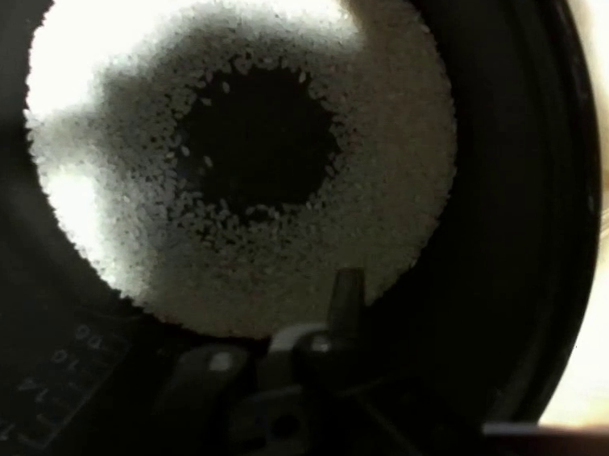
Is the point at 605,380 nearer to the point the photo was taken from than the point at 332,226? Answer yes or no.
no
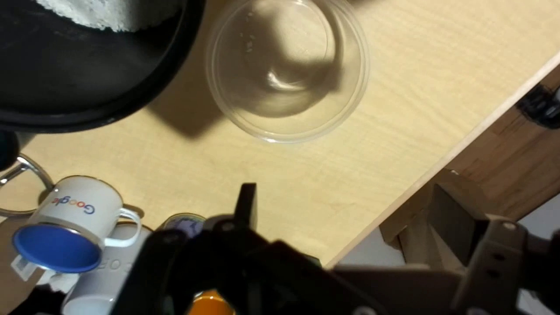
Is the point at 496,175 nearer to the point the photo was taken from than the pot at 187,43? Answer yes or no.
no
